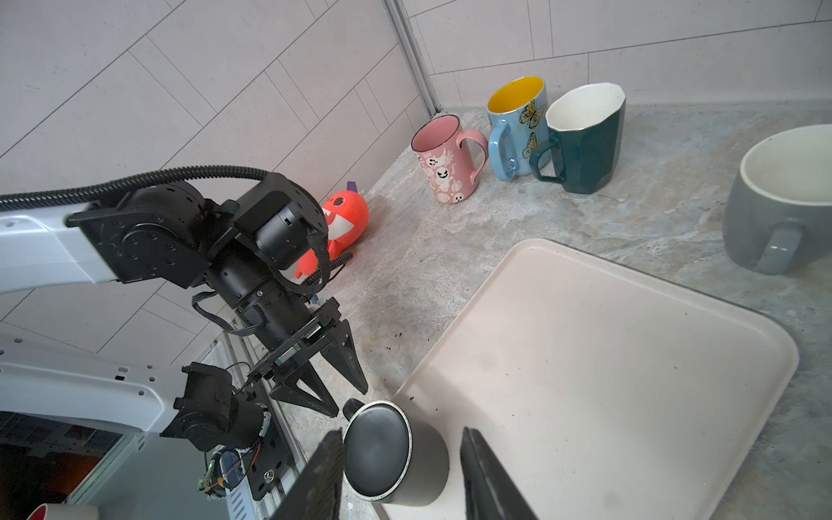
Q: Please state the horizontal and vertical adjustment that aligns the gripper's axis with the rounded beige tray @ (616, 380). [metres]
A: Right by 0.218 m; down by 0.126 m.
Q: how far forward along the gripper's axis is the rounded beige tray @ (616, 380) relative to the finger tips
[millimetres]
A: 154 mm.
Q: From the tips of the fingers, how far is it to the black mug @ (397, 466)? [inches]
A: 7.6 in.
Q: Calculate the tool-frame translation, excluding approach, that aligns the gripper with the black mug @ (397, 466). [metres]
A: Left by 0.001 m; down by 0.165 m.
